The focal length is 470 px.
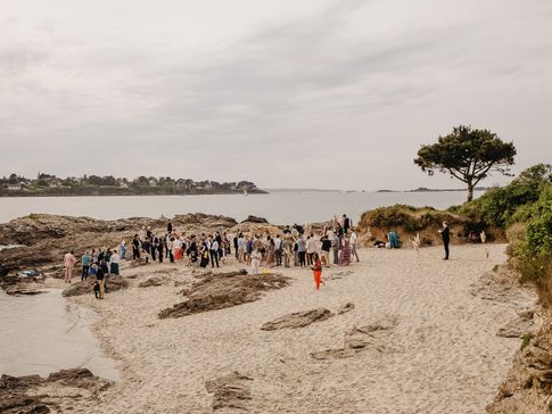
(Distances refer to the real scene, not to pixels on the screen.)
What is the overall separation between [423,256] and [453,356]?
53.5 ft

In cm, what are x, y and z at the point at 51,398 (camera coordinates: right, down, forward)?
(-578, 494, 1211)

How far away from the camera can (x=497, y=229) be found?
33788 millimetres

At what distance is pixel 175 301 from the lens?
22.2 metres

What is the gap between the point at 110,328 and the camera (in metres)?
19.2

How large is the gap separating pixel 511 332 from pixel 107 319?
1572 cm

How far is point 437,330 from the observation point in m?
14.6

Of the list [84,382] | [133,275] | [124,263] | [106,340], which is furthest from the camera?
[124,263]

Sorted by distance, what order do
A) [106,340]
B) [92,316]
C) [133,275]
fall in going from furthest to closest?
[133,275]
[92,316]
[106,340]

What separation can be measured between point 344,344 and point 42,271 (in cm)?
2789

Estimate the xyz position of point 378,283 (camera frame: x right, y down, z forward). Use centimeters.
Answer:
(452, 339, 2121)

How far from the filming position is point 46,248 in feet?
144

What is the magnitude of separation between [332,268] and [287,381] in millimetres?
14131

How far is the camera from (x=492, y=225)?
33.9 metres

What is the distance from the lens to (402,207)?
35.9m

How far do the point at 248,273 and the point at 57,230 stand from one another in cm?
4304

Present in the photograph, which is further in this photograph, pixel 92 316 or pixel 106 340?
pixel 92 316

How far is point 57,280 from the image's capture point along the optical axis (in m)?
30.8

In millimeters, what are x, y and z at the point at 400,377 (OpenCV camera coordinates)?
(3002, 4127, 11752)

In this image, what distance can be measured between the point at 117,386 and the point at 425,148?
40.5 m

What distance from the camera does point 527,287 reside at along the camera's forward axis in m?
18.0

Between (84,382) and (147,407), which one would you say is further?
(84,382)

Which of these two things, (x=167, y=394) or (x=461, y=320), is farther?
(x=461, y=320)
